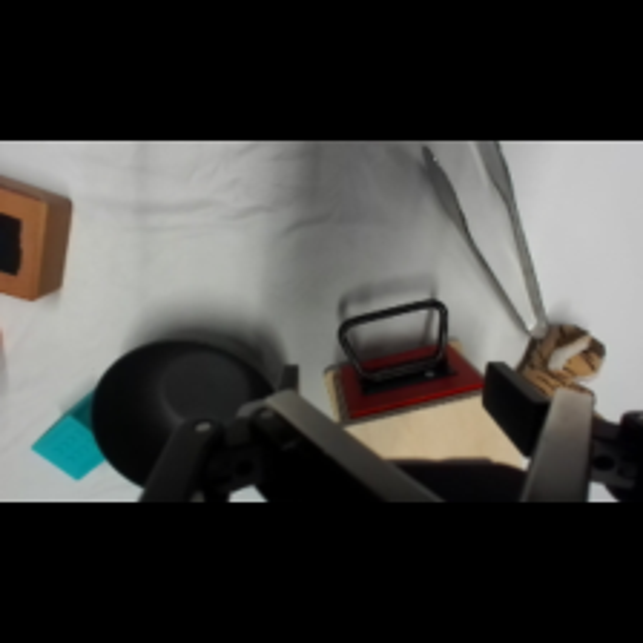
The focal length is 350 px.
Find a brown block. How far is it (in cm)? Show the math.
Position in the image: (35, 225)
Endpoints: (35, 190), (35, 297)
Apparent size = 297 - 190 = 107 px
Real size ≈ 8.8 cm
Depth = focal length · real size / apparent size = 350 · 8.8 / 107 = 28.8 cm
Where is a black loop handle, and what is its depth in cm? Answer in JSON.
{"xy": [429, 365], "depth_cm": 33.6}
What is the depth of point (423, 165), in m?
0.327
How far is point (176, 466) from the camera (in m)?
0.085
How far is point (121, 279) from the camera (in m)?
0.337
